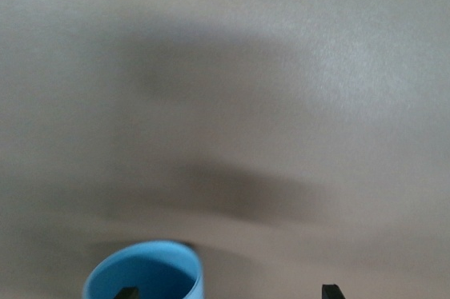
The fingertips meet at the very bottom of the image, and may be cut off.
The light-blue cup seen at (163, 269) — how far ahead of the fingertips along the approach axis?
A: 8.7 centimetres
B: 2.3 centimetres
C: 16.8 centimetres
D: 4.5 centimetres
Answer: A
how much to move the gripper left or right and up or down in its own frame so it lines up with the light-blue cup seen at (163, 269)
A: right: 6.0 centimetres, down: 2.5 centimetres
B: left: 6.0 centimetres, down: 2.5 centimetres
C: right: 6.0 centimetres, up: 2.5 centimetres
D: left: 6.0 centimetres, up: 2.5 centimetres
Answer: B
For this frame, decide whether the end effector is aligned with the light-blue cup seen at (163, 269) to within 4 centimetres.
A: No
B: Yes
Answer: A
